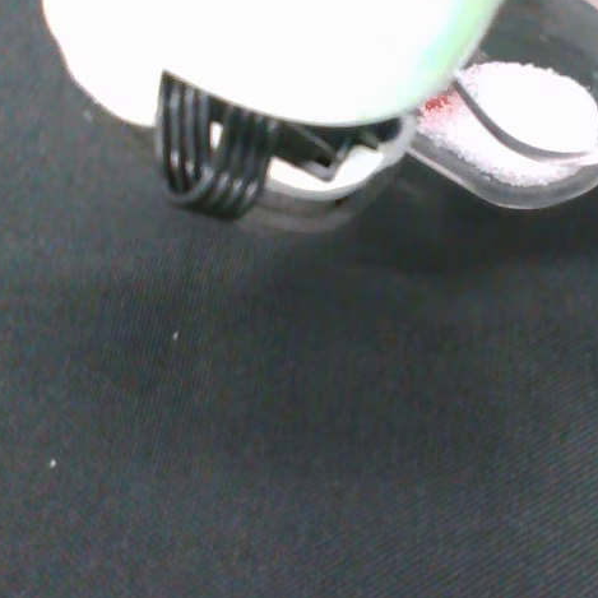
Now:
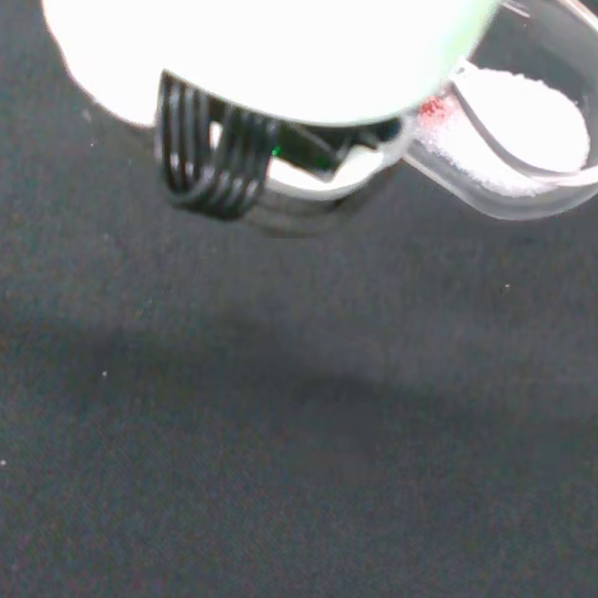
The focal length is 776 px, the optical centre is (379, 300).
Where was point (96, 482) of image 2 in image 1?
[179, 480]
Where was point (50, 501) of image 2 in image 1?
[119, 511]
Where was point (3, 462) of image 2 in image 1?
[52, 462]
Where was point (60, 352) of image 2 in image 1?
[114, 312]
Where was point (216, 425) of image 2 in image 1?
[329, 392]
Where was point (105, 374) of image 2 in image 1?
[175, 336]
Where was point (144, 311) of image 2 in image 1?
[218, 252]
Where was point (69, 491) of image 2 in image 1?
[144, 495]
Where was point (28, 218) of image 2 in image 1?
[58, 149]
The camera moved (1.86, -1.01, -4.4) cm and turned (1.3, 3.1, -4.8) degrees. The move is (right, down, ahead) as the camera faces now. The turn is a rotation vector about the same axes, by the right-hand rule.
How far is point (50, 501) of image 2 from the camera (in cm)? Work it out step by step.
In image 1: (119, 511)
Lens distortion: small
With the camera's turn undone = (119, 511) rotated by (-1.3, -3.1, 4.8) degrees = (52, 510)
Parallax in y = 510 - 501 = 9 px, too small to triangulate
Depth by eye ~ 15.0 cm
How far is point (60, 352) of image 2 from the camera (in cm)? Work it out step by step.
In image 1: (114, 312)
Lens distortion: small
With the camera's turn undone = (114, 312) rotated by (-1.3, -3.1, 4.8) degrees = (65, 306)
Parallax in y = 306 - 352 = -46 px
Pixels from centre = 306 - 300 = 6 px
Depth = (focal length * move down - pixels from centre * move ahead) / parallax = (776 * (-1.01) - 6 * (-4.4)) / (-46) = (-783.76 - (-26.4)) / (-46) = -757.36 / (-46) = 16.5 cm
